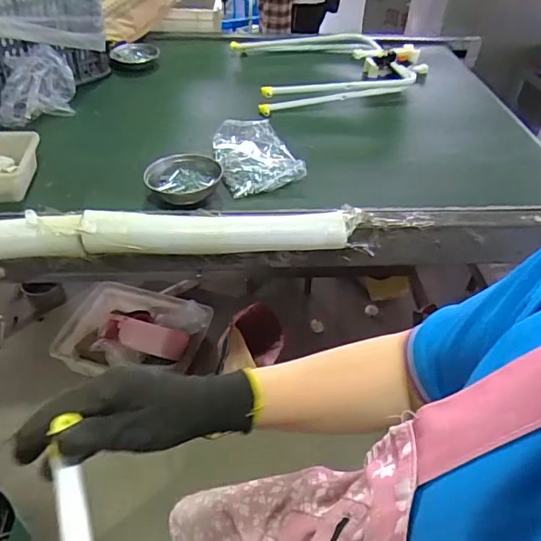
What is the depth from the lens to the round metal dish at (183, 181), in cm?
95.0
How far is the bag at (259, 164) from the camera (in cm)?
106.3
